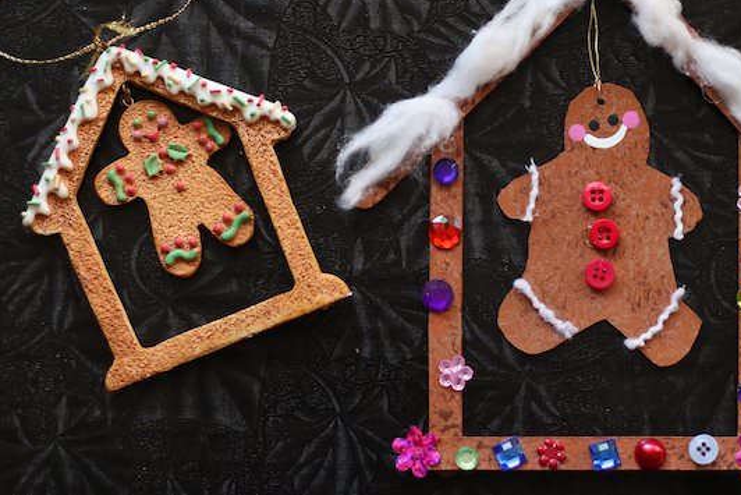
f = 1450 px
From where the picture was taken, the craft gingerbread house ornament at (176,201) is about 43.3 centimetres away.
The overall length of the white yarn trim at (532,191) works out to 1.8 centimetres.
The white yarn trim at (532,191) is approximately 0.3 centimetres in width.
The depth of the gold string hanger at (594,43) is 43.6 centimetres.
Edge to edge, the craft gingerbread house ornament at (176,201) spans 7.6 centimetres.
